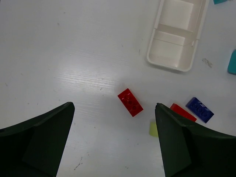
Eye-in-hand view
From the fingertips, how far forward (along the gripper axis) is the skewed red lego located at (129, 102)? -> Approx. 11.5 centimetres.
How far does the skewed red lego located at (129, 102) sit to either side of the jaws? -> 3.3 centimetres right.
